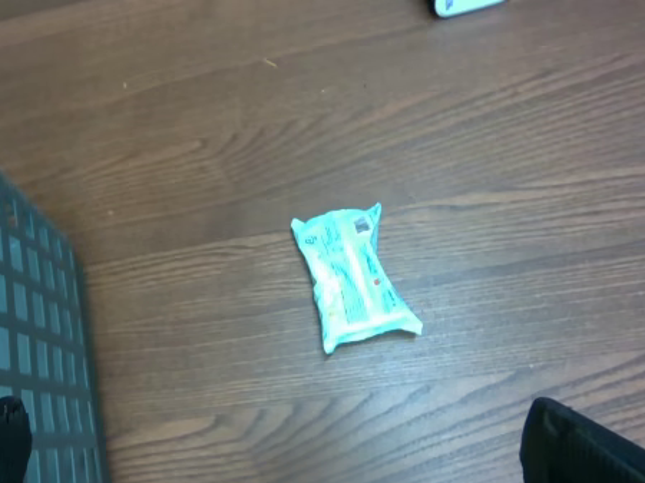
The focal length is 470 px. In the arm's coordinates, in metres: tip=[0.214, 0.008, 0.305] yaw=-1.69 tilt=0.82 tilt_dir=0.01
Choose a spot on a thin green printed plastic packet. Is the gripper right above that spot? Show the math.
Thin green printed plastic packet: at (363, 310)
Where the gripper would land: (318, 429)
Offset right in the picture ≈ 0.041 m
Offset up in the picture ≈ 0.094 m
Picture right, in the arm's axes = (cos(yaw), sin(yaw)) = (cos(-1.69), sin(-1.69)) = (-0.119, -0.993)
Picture up, in the arm's axes = (-sin(yaw), cos(yaw)) = (0.993, -0.119)
Move = offset right * picture right + offset up * picture up = 0.041 * (-0.119, -0.993) + 0.094 * (0.993, -0.119) = (0.088, -0.052) m
New position = tip + move = (0.214, 0.008) + (0.088, -0.052) = (0.302, -0.044) m
Distance to move = sqrt(0.088^2 + (-0.052)^2) = 0.102 m
Lined up (within 0.02 m)? 0.102 >= 0.02, so no
